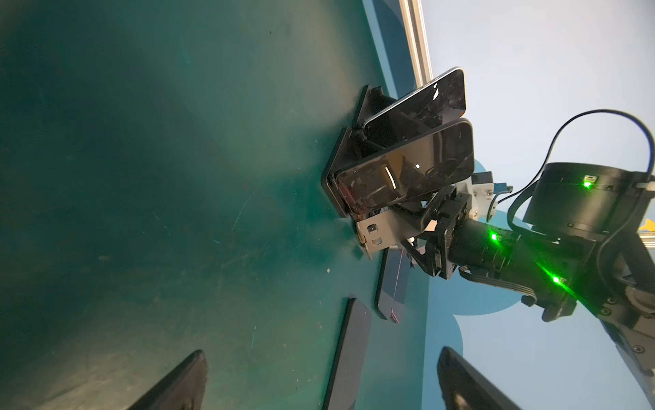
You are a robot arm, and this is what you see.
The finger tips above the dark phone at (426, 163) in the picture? No.
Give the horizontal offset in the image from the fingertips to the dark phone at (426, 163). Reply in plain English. Should be 111 mm right.
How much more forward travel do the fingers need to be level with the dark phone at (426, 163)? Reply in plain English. 177 mm ahead.
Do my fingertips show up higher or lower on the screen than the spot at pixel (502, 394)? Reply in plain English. In the photo, the fingertips appear higher than the spot at pixel (502, 394).
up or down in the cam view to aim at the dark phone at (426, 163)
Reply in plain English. The answer is up.
